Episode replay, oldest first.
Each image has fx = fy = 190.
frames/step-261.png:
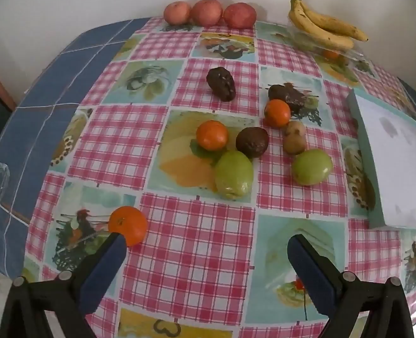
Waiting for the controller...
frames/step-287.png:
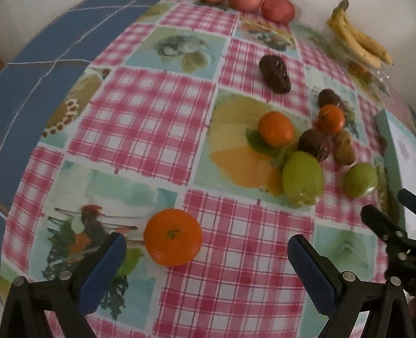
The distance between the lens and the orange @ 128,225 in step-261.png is 15.8 centimetres.
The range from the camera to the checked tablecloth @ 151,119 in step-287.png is 17.2 centimetres.
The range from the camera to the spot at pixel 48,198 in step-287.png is 12.7 centimetres.
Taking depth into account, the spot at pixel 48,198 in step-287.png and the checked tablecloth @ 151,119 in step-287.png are 12.1 centimetres apart.
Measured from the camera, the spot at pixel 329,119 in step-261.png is 24.7 centimetres away.
